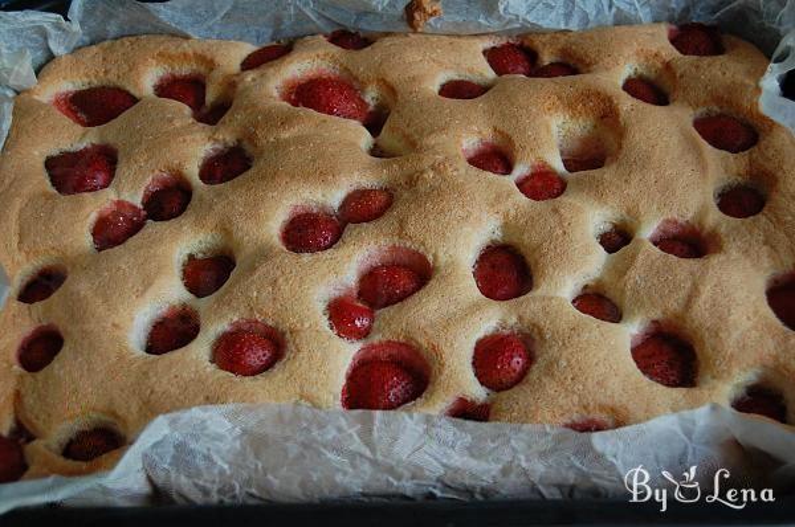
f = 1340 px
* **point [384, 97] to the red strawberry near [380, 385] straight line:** 6.4 inches
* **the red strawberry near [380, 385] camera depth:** 20.1 inches
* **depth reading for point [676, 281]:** 20.9 inches
